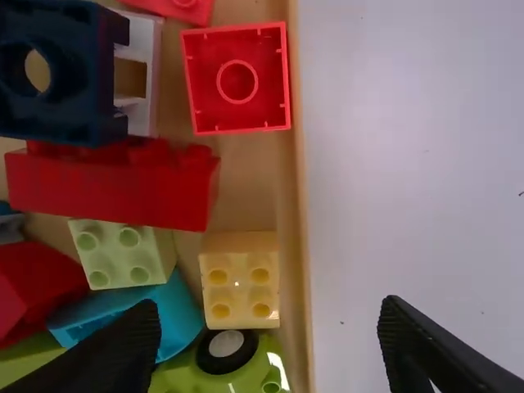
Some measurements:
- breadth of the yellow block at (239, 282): 3.1 centimetres
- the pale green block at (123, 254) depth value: 12.4 centimetres
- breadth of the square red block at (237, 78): 3.1 centimetres
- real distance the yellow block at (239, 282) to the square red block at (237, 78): 7.8 centimetres
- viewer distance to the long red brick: 10.3 centimetres
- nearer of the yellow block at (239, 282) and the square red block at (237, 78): the square red block
